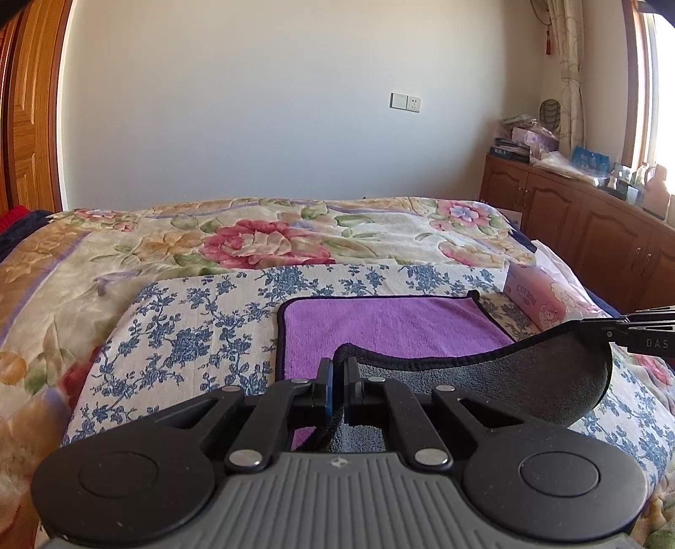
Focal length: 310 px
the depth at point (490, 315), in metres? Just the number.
0.413

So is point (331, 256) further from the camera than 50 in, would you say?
no

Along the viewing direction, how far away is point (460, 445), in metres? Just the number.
0.069

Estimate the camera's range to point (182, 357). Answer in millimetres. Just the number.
292

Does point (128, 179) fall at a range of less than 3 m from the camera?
yes

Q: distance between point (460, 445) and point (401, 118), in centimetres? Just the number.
174.8

